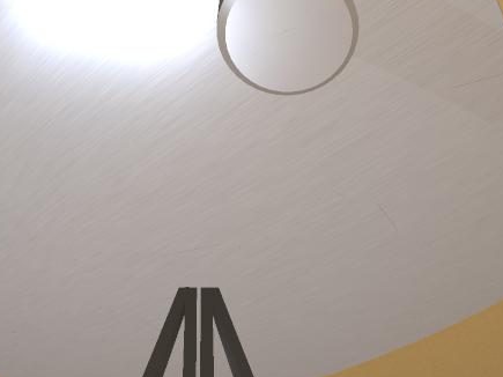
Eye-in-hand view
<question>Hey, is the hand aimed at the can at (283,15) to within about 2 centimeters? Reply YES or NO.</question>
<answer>NO</answer>
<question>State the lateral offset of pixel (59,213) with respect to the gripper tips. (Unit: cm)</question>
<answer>Left by 14.6 centimeters</answer>
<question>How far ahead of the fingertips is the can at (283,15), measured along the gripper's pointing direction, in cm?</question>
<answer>12.9 centimeters</answer>
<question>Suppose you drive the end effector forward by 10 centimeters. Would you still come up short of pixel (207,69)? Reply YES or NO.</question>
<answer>YES</answer>
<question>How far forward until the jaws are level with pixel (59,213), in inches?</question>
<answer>10.2 inches</answer>
